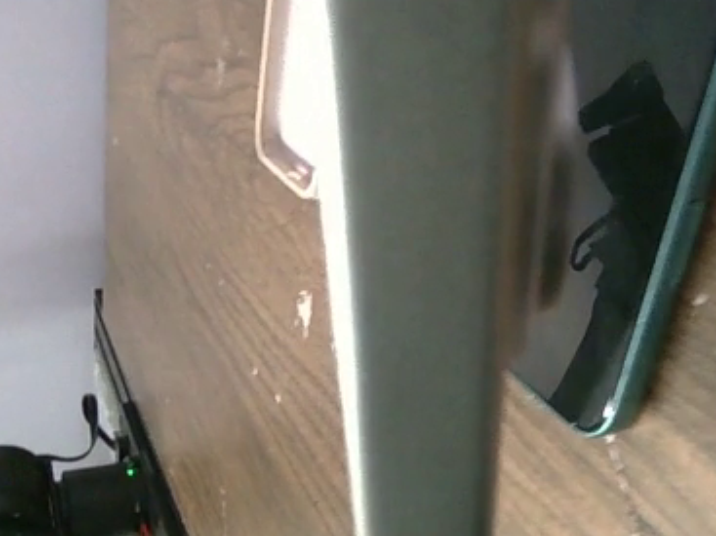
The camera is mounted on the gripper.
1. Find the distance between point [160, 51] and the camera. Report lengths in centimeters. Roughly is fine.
Approx. 55 centimeters.
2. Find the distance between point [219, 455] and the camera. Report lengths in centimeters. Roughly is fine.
Approx. 47 centimeters.
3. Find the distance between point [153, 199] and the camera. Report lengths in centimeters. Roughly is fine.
Approx. 60 centimeters.
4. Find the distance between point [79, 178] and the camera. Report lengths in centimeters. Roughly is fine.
Approx. 83 centimeters.
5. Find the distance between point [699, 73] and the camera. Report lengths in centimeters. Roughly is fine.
Approx. 14 centimeters.
